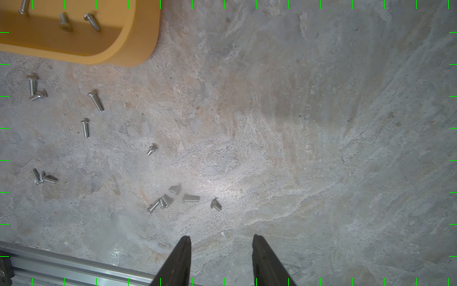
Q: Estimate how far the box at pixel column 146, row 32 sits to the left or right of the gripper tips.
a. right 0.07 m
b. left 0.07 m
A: b. left 0.07 m
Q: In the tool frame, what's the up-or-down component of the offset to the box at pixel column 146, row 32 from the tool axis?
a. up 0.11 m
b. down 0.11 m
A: a. up 0.11 m
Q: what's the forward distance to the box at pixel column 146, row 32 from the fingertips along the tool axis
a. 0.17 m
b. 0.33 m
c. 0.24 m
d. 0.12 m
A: d. 0.12 m
